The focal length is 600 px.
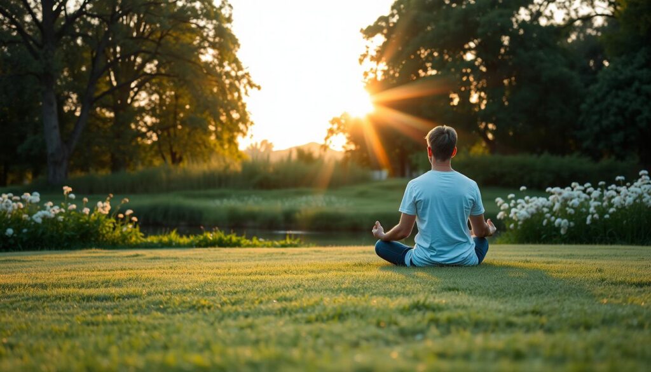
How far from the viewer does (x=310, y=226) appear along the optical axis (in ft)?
68.5

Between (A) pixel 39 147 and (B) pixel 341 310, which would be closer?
(B) pixel 341 310

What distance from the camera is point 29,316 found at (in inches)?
140

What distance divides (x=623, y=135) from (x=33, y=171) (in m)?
38.3

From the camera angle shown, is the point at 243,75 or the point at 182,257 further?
the point at 243,75

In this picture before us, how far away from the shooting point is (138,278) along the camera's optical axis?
5152mm

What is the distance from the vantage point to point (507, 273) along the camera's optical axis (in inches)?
197

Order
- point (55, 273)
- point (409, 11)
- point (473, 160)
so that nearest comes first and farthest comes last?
point (55, 273), point (473, 160), point (409, 11)

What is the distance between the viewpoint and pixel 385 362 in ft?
7.28

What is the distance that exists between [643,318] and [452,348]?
4.27 feet

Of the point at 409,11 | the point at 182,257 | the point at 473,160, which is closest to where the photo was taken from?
the point at 182,257

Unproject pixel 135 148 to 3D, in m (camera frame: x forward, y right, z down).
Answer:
(34.62, -10.98, -2.16)

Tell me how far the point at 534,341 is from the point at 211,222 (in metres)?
19.8

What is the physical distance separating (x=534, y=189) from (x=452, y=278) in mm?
26473

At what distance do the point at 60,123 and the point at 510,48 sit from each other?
25927mm

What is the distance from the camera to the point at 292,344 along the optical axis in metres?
2.60

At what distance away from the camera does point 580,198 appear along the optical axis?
38.7 ft

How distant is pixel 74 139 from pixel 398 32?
19.7 metres

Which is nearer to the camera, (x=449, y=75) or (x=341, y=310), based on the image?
(x=341, y=310)

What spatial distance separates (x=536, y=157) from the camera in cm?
3108

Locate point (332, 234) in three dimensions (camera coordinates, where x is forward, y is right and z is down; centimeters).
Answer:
(1914, 23, 154)

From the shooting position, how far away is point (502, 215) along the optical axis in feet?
40.8

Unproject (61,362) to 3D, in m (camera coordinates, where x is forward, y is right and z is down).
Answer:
(2.44, -1.07, 0.72)
